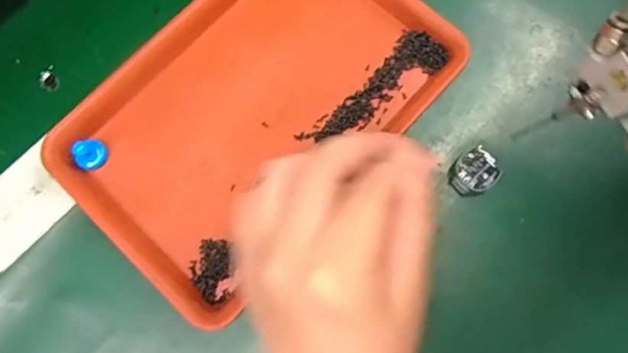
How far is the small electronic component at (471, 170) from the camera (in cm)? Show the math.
Edge pixels: (454, 190), (492, 154)
True size ≈ 3.2 cm
Size in pixels = sqrt((492 - 454)^2 + (190 - 154)^2) = 52 px
Focal length ≈ 540 px
Distance = focal length * true size / size in pixels = 540 * 3.2 / 52 = 33.2 cm
